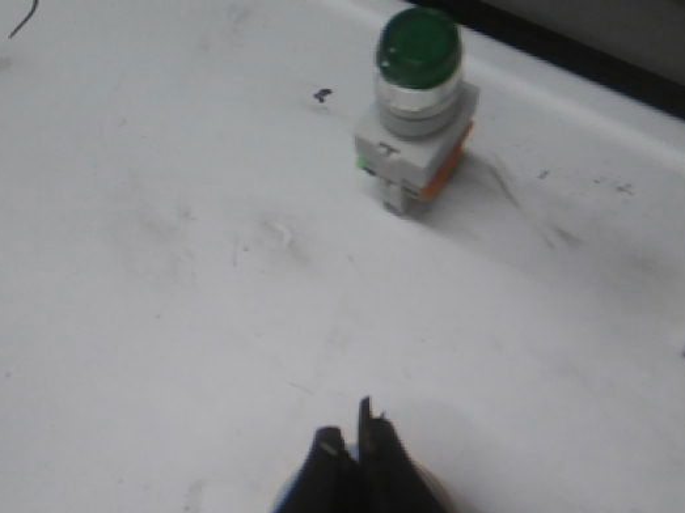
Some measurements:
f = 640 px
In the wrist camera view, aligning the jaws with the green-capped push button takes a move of 2 centimetres right and 7 centimetres up.
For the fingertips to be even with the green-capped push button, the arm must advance 10 centimetres.
